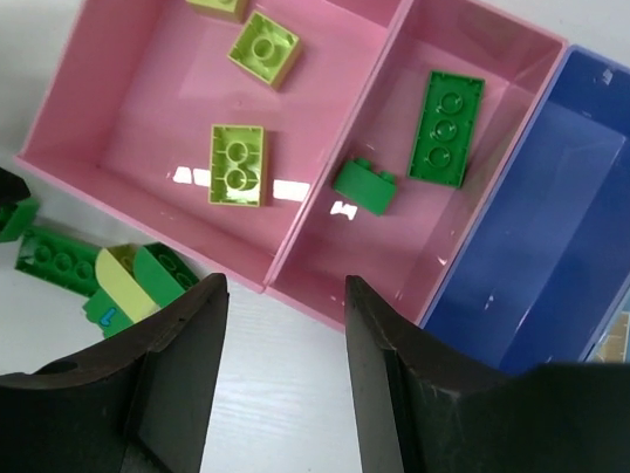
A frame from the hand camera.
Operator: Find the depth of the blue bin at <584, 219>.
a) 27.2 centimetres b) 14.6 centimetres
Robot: a
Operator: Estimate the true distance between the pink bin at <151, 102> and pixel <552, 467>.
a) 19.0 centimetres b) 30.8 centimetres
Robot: b
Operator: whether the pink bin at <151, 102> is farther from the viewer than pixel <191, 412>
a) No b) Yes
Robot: b
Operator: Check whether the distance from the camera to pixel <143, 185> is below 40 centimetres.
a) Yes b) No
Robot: a
